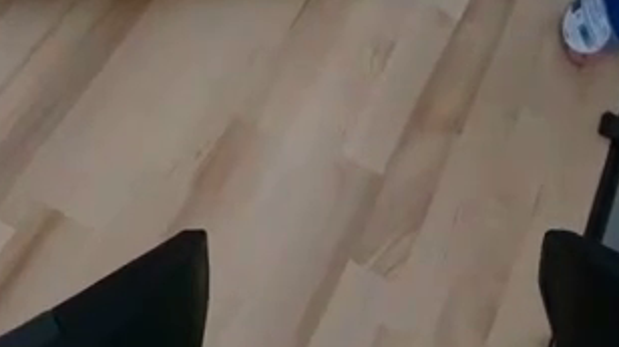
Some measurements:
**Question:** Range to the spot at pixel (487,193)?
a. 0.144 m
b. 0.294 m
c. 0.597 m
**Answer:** c.

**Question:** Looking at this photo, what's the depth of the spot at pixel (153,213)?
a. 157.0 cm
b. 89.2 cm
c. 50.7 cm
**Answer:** c.

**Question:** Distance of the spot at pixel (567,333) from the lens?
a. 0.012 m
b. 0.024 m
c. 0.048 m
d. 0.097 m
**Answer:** d.

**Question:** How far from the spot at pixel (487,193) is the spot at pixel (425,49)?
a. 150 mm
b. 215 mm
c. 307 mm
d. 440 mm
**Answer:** a.

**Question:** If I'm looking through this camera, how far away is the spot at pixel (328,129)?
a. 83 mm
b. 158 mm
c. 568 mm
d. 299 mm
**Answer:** c.

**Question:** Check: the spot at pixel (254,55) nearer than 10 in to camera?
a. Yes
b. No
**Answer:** b.

